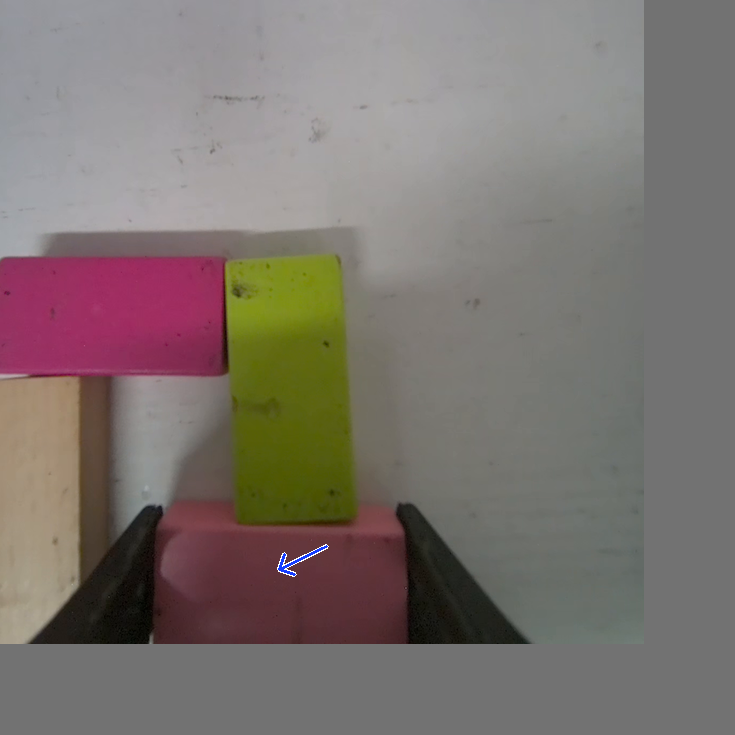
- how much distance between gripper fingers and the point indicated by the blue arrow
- 1.3 cm
